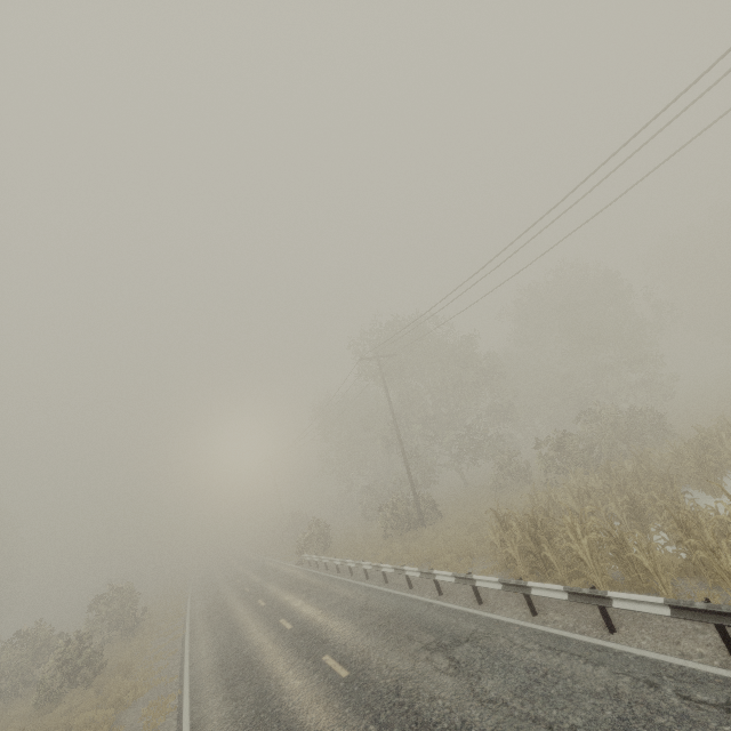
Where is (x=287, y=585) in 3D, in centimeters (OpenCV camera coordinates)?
(-455, 1278, 2125)

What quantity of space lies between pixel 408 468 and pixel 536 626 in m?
15.6

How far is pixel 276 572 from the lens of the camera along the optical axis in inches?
1049

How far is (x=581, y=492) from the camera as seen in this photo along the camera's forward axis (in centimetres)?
1334

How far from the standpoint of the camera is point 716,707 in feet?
16.0

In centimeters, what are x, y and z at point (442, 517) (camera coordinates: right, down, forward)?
(490, 970, 2325)

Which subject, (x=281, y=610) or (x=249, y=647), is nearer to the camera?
(x=249, y=647)

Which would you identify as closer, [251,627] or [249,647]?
[249,647]

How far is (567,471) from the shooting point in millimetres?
20656

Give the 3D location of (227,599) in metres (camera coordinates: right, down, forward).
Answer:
(-8.90, 15.11, 23.64)

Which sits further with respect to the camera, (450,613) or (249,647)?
(249,647)

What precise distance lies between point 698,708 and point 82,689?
22.1 m

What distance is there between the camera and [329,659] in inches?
398

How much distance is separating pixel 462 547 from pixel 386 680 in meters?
9.48

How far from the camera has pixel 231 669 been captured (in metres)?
12.1

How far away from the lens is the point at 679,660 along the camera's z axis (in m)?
5.91

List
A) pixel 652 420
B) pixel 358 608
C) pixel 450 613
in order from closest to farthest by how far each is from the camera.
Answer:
pixel 450 613 < pixel 358 608 < pixel 652 420

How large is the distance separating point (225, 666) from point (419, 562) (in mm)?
8316

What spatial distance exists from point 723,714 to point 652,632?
248 centimetres

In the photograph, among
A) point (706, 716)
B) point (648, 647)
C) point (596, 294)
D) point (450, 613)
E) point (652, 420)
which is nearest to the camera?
point (706, 716)

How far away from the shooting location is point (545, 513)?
12.6 m

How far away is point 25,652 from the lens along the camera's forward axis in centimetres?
2012

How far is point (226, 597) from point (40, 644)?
9937 millimetres
